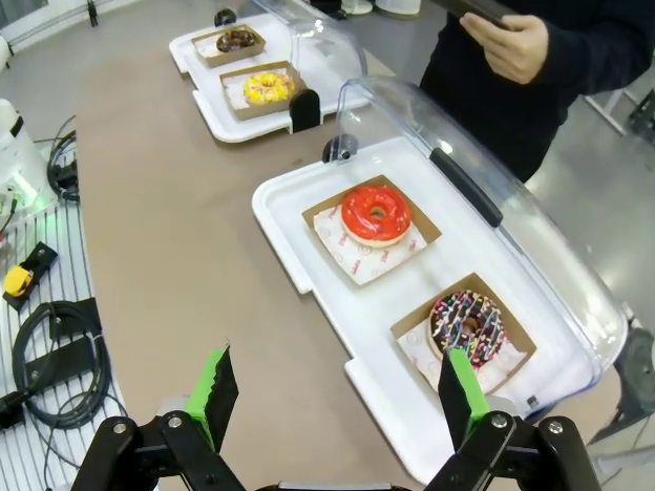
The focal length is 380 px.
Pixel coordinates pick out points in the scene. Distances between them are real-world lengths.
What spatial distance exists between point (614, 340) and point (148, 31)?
3.352 meters

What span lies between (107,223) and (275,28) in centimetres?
64.2

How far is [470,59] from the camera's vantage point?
2.180ft

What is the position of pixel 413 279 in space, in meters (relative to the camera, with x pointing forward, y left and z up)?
(0.483, -0.111, -0.044)

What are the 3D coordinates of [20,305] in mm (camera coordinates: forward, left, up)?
(563, 602, -115)

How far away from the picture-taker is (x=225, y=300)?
1.505 ft

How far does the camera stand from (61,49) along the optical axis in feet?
8.010

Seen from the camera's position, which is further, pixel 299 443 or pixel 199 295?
pixel 199 295

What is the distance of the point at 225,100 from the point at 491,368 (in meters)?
0.633

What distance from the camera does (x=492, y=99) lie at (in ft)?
2.250

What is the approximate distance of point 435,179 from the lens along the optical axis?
580mm

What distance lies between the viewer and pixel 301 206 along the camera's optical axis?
21.06 inches

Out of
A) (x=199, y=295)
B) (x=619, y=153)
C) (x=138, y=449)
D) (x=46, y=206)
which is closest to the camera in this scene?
(x=138, y=449)

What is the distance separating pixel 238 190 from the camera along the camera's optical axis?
0.555 metres

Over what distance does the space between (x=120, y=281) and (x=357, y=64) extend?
1.687ft

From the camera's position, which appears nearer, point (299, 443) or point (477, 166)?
point (477, 166)

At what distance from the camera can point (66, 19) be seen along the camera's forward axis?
266.2 centimetres

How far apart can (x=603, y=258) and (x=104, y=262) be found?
2131 mm

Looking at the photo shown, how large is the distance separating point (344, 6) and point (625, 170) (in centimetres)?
245.6

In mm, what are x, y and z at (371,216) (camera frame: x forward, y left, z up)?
(501, -58, 38)

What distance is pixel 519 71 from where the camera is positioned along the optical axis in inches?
15.20

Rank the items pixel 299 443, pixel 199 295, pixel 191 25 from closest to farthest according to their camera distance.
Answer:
pixel 299 443
pixel 199 295
pixel 191 25

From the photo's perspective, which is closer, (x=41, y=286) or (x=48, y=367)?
(x=48, y=367)
